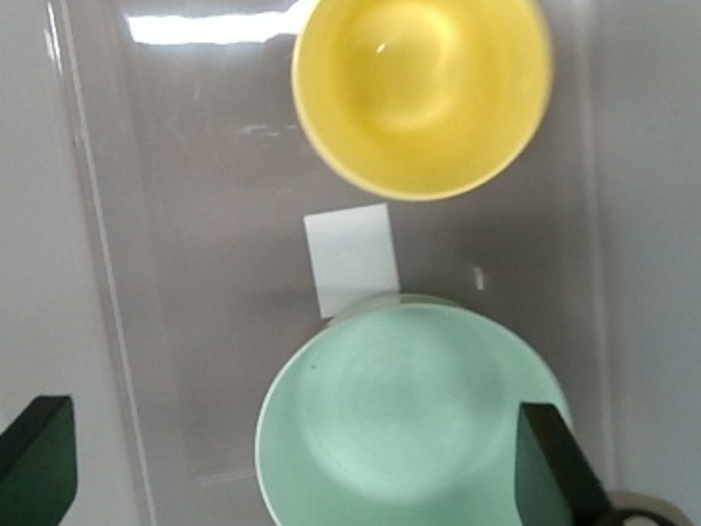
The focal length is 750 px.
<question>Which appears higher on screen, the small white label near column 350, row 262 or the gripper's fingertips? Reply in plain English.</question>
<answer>In the picture, the small white label near column 350, row 262 appears higher than the gripper's fingertips.</answer>
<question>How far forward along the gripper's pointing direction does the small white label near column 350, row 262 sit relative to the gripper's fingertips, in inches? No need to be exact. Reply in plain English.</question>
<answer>For the fingertips to be even with the small white label near column 350, row 262, the arm must advance 6 in.</answer>
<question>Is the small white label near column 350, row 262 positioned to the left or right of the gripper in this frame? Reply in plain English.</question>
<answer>With respect to the fingers, the small white label near column 350, row 262 is located on the right.</answer>
